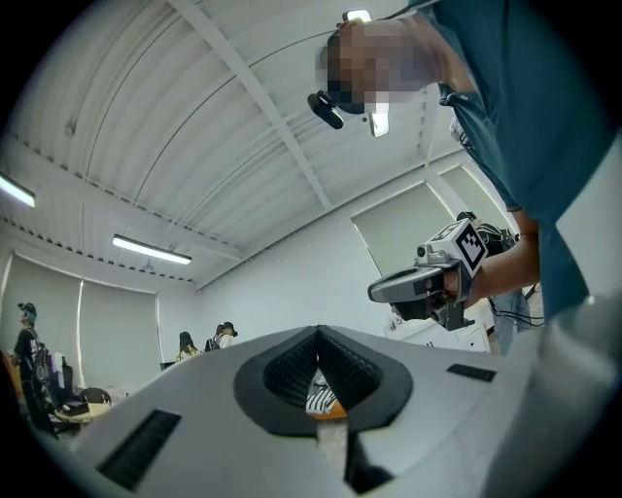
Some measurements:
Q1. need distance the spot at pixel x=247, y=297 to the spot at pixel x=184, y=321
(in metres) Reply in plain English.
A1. Just about 1.79 m.

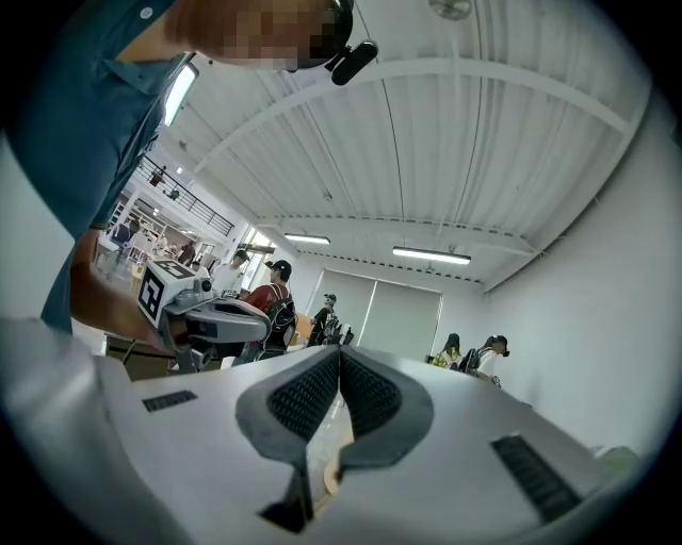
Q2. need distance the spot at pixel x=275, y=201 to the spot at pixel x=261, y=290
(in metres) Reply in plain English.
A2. Just about 2.07 m.

